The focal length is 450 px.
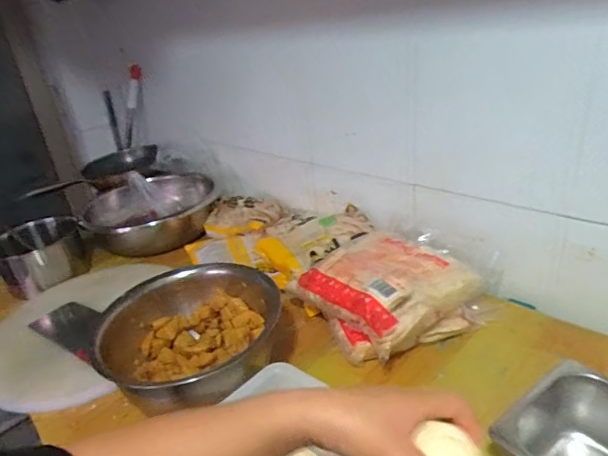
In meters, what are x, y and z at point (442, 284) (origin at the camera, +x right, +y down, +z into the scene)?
(0.234, 0.096, 0.768)

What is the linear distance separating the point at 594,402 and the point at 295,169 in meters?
0.89

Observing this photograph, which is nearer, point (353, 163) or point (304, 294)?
point (304, 294)

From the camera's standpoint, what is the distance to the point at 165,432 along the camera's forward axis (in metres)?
0.35

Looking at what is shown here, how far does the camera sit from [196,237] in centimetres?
127.0

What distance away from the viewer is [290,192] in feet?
4.34

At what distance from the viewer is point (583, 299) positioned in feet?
2.57

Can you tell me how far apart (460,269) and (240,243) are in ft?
1.67

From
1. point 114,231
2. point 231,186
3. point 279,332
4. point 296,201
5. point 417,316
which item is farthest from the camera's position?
point 231,186

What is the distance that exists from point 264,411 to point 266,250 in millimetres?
682

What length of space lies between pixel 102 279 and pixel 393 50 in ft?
2.70

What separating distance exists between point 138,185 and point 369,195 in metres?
0.71

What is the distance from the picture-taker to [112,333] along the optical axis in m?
0.77

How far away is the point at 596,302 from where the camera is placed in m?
0.77

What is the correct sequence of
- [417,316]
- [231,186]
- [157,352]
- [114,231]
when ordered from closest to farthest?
[417,316] < [157,352] < [114,231] < [231,186]

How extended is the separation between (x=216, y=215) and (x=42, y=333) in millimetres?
505

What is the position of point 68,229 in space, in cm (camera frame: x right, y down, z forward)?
(-60.8, 0.5, 117.3)

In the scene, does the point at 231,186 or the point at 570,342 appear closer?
the point at 570,342

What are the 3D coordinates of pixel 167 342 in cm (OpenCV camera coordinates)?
(-23.7, 19.8, 78.4)

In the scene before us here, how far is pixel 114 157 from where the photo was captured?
1.73 meters

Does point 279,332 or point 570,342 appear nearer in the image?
point 570,342

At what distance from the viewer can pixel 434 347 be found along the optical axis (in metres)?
0.77

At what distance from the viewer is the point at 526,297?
0.86m
